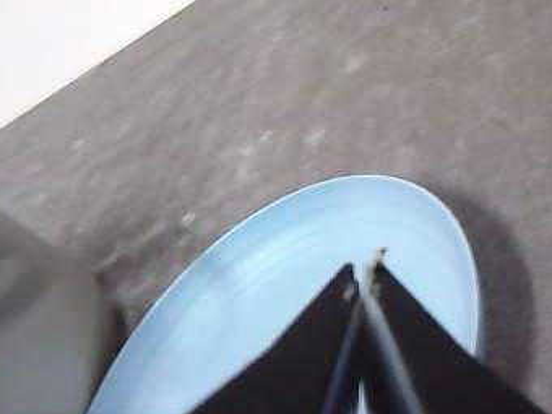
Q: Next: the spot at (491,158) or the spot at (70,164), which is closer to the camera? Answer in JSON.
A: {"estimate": "spot at (491,158)"}
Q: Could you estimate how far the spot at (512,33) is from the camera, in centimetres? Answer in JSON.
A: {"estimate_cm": 36.8}
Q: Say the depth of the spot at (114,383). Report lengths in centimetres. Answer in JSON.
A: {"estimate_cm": 35.8}
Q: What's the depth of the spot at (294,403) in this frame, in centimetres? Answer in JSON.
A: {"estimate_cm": 8.5}
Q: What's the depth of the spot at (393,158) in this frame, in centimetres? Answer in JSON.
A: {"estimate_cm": 36.9}
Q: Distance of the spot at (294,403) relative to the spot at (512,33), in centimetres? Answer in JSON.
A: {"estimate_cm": 32.8}
